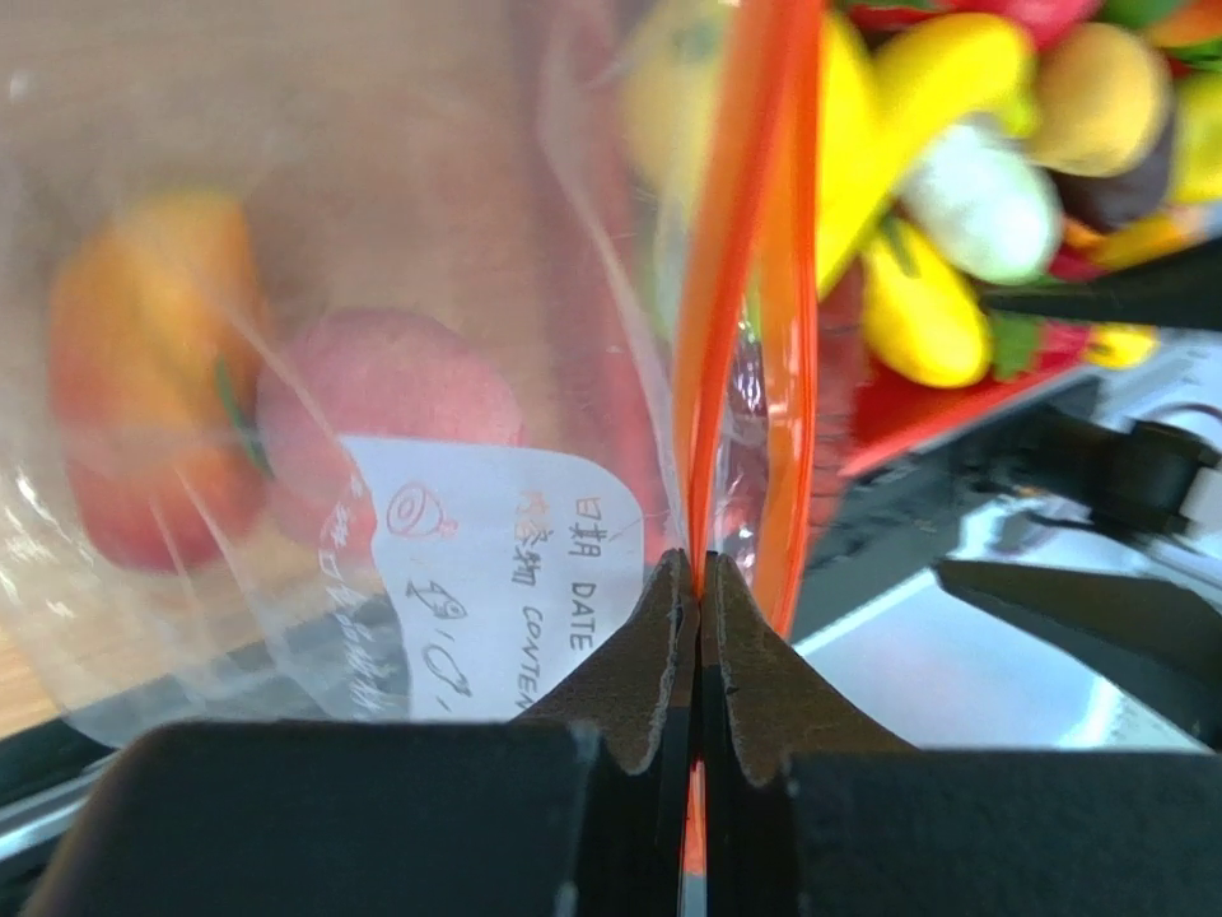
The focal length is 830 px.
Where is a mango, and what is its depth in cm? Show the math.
Pixel: (158, 310)
Edge pixels: (158, 195), (158, 571)
Span in pixels = 571 - 195 = 376 px
Real span ~ 12.6 cm
Distance from the camera = focal length * real span / span in pixels = 830 * 12.6 / 376 = 27.8 cm
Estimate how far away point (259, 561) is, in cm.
28.9
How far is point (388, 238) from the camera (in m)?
0.287
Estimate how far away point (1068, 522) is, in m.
0.753
